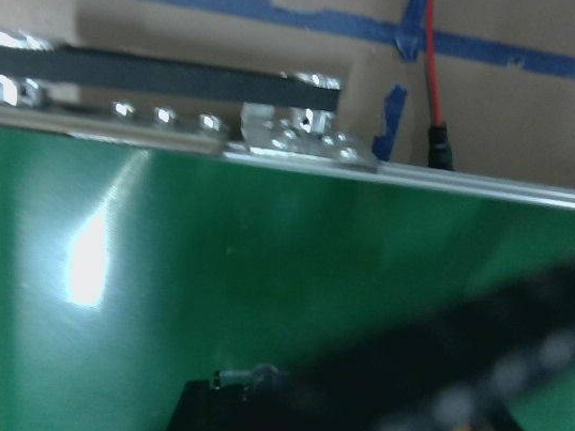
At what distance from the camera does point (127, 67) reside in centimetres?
16.2

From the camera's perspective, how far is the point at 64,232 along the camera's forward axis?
16.7 cm

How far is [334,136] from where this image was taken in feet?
0.66

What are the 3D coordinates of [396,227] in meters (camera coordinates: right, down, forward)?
(0.038, 0.004, 0.174)

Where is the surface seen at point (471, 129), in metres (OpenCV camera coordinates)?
(0.089, -0.042, 0.241)

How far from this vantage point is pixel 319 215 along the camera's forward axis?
0.17m

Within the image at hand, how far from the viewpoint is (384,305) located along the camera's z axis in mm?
186

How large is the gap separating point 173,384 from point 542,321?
13.7cm

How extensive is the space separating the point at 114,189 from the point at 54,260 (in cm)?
3.5

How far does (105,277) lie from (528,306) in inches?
5.49

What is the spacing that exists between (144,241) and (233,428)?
7.2cm

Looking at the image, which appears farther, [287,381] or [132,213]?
[132,213]

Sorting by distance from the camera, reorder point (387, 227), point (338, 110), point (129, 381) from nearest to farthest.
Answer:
point (387, 227)
point (129, 381)
point (338, 110)

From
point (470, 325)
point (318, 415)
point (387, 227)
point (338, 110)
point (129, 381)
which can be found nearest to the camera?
point (318, 415)

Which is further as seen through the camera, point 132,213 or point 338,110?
point 338,110

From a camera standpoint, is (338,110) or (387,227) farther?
(338,110)

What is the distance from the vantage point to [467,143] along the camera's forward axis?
24.3 centimetres

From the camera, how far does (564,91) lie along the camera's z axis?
0.24 m

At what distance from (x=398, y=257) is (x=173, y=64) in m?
0.10

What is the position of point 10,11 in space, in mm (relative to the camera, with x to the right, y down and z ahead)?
(-116, -86, 209)

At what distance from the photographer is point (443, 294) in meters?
0.19

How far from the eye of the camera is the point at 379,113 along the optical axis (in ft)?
0.77

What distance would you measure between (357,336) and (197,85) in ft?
0.36
